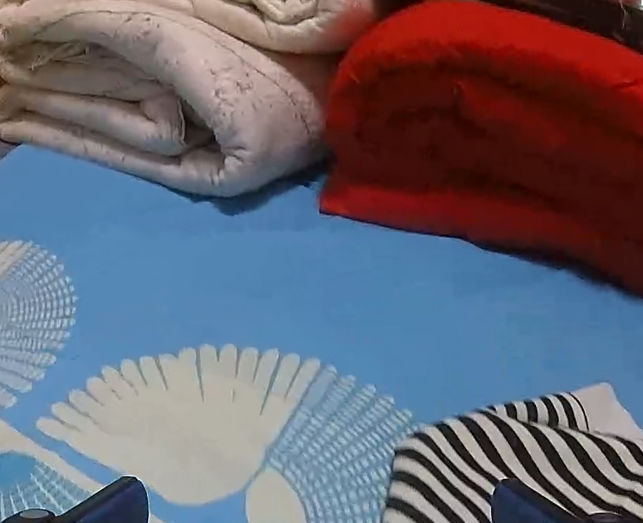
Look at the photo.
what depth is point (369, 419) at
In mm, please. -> Point (369, 419) sits about 311 mm away.
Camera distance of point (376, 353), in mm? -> Roughly 368 mm.
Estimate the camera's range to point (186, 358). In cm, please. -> It's roughly 34.2 cm from the lens.
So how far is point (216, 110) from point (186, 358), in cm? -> Close to 28.0 cm.
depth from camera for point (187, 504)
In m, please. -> That's 0.242 m.
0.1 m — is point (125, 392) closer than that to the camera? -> No.
